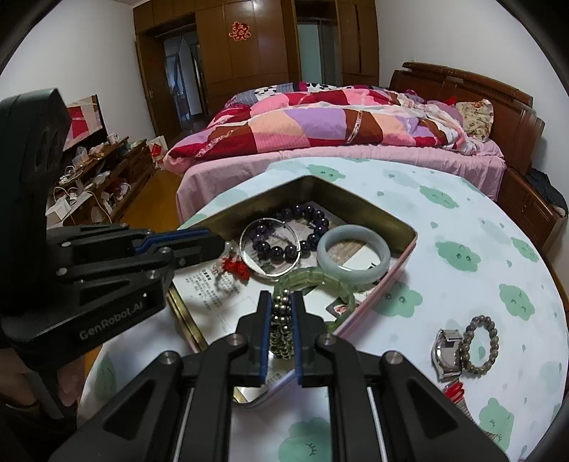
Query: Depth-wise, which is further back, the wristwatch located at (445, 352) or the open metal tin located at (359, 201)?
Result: the open metal tin
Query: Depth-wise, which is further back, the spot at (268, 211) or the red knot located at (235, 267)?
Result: the spot at (268, 211)
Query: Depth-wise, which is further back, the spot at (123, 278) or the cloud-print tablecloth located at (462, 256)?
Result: the cloud-print tablecloth located at (462, 256)
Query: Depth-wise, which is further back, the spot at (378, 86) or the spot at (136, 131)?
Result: the spot at (378, 86)
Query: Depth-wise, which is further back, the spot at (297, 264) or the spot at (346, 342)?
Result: the spot at (297, 264)
